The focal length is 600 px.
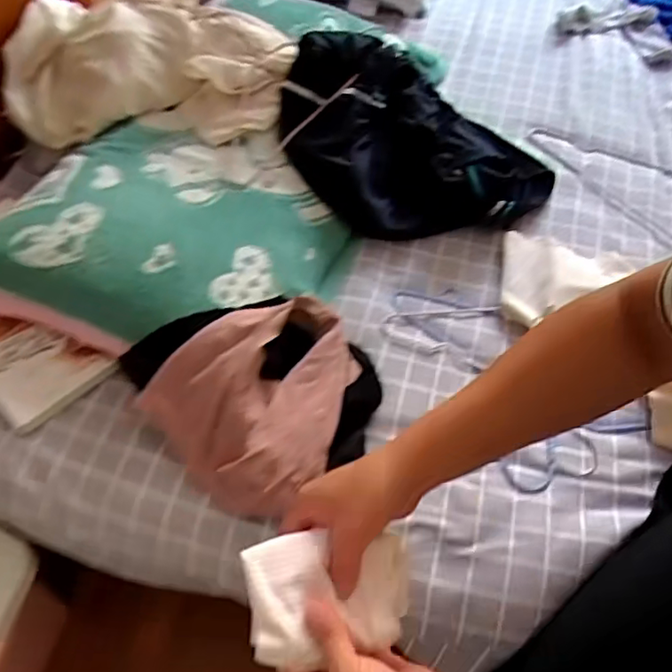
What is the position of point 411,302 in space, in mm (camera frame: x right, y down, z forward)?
(98, -44, 781)

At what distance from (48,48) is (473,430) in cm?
70.2

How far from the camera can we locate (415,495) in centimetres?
47.0

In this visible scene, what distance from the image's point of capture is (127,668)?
947mm

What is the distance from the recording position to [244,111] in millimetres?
831

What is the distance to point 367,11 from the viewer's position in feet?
3.69

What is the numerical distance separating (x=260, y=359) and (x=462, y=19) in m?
0.88

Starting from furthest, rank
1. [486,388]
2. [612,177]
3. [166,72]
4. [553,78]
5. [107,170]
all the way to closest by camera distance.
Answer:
[553,78]
[612,177]
[166,72]
[107,170]
[486,388]

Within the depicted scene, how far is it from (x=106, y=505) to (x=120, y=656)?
18.50 inches

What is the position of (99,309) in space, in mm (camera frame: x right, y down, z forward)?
(-265, -30, 673)

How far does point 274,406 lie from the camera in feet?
2.08

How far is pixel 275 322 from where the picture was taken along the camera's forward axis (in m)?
0.67

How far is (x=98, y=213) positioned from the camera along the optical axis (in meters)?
0.71

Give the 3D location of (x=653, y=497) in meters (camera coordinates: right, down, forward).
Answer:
(0.340, 0.173, 0.646)

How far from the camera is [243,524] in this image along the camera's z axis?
0.61 m

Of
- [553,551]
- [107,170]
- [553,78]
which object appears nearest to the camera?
[553,551]

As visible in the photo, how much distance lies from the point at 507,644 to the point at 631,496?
20.9cm

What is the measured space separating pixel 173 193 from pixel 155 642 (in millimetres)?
718

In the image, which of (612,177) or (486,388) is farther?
(612,177)

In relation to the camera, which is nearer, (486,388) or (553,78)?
(486,388)

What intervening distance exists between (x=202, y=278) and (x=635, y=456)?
1.714 feet

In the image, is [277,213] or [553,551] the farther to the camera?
[277,213]

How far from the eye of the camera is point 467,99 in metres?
1.00
